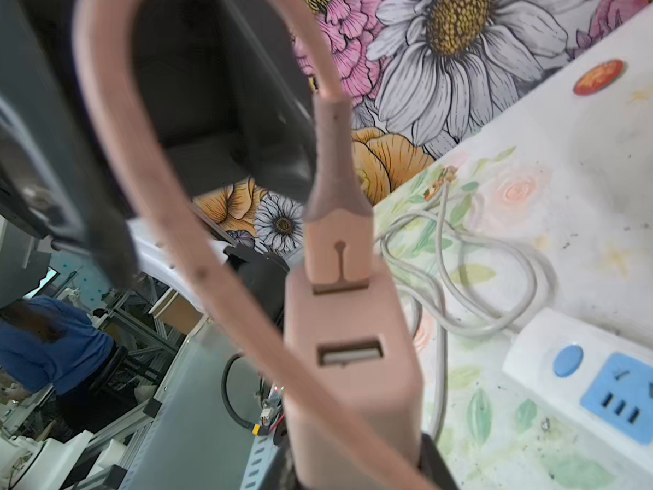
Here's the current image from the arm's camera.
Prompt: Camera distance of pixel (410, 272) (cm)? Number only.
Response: 41.4

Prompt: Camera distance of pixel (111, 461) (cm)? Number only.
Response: 74.3

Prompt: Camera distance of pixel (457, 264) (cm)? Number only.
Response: 36.6

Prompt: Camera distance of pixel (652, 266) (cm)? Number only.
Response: 22.3

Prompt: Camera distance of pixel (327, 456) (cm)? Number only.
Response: 7.0

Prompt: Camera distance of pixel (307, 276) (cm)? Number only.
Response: 8.8

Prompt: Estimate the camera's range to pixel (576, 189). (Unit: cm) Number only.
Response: 31.1

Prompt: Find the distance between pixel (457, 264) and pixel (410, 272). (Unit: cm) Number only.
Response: 6.1

